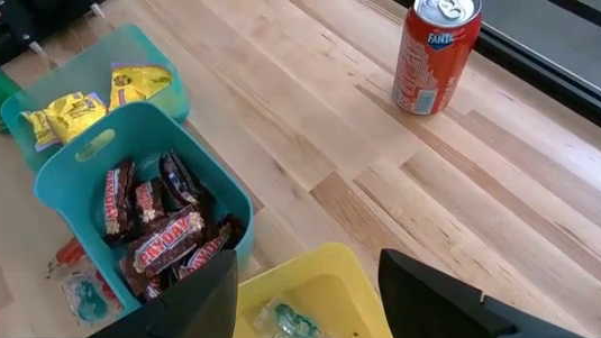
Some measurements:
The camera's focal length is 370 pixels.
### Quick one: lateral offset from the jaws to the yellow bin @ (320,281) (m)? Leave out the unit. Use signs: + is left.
-0.029

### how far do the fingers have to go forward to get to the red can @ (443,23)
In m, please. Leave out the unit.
0.247

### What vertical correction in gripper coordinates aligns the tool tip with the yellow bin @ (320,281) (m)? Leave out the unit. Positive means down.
0.141

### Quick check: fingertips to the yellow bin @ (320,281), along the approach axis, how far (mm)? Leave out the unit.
210

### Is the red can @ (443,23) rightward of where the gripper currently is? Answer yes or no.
yes

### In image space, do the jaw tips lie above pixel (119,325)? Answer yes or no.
yes

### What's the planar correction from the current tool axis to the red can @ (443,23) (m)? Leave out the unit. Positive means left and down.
[-0.128, -0.091]

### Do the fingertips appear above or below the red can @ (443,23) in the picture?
below

